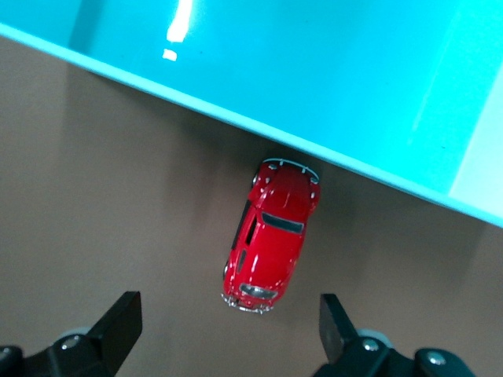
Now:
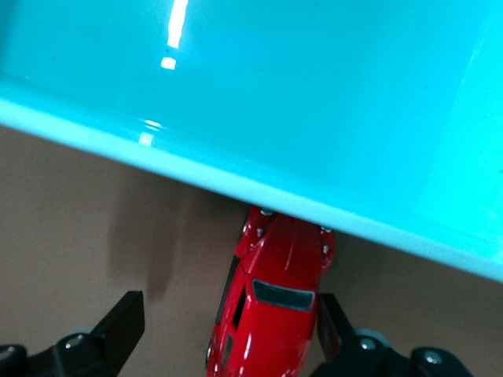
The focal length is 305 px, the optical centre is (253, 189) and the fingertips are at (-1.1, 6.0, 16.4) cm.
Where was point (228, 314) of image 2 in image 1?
[242, 238]
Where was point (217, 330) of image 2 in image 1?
[233, 253]
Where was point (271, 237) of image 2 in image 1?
[275, 184]
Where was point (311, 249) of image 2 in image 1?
[303, 194]
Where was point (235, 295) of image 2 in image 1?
[248, 225]
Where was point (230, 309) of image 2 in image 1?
[244, 234]
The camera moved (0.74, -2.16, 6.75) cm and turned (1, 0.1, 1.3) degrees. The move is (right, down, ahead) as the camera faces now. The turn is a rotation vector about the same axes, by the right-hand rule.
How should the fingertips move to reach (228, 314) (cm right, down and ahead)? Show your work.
Same point in image 1: (242, 238)
Lens distortion: small
Without the rotation = (242, 238) rotated by (-1, -0.1, -1.3) degrees = (243, 244)
Shift in y = 244 - 314 = -70 px
Pixels from centre = 244 - 189 = 55 px
Depth = (focal length * move down - pixels from centre * move ahead) / shift = (305 * (-2.16) - 55 * 6.75) / (-70) = (-658.8 - 371.25) / (-70) = -1030.05 / (-70) = 14.7 cm
Right of the camera = (x - centre x) * depth / focal length = (228 - 253) * 14.7 / 305 = -1.2 cm
Down from the camera = (y - centre y) * depth / focal length = (314 - 189) * 14.7 / 305 = 6.0 cm
From the fingertips = (right, down, depth) - fingertips = (-1.2, 6.0, 14.7) - (-1.1, 6.0, 16.4) = (-0.1, 0.0, -1.7) cm
If I closed now, would that point be between the fingertips? yes
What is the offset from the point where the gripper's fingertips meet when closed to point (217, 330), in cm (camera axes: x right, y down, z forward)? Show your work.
Same point in image 1: (233, 253)
Lens distortion: small
Without the rotation = (233, 253) rotated by (-1, -0.1, -1.3) degrees = (234, 259)
Shift in y = 259 - 330 = -71 px
Pixels from centre = 259 - 189 = 70 px
Depth = (focal length * move down - pixels from centre * move ahead) / shift = (305 * (-2.16) - 70 * 6.75) / (-71) = (-658.8 - 472.5) / (-71) = -1131.3 / (-71) = 15.9 cm
Right of the camera = (x - centre x) * depth / focal length = (217 - 253) * 15.9 / 305 = -1.9 cm
Down from the camera = (y - centre y) * depth / focal length = (330 - 189) * 15.9 / 305 = 7.4 cm
From the fingertips = (right, down, depth) - fingertips = (-1.9, 7.4, 15.9) - (-1.1, 6.0, 16.4) = (-0.8, 1.4, -0.5) cm
If I closed now, would that point be between the fingertips? maybe
